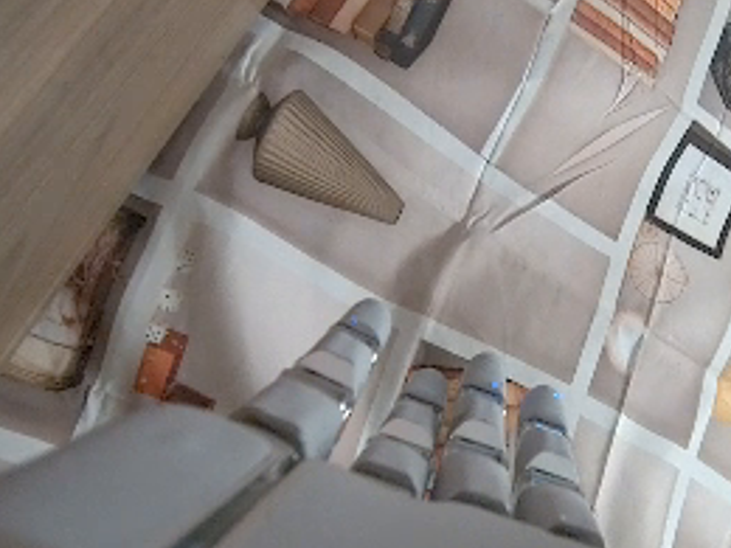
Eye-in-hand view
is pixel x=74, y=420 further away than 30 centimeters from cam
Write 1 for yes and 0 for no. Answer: 1
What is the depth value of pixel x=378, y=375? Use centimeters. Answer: Somewhere near 53.5 centimeters.
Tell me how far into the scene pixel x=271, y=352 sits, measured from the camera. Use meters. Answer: Estimated at 0.520 meters.
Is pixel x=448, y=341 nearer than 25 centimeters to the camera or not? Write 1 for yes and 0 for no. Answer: 0
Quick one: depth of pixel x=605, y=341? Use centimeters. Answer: Estimated at 54.0 centimeters.
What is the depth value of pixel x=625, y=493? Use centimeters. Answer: 50.9 centimeters.
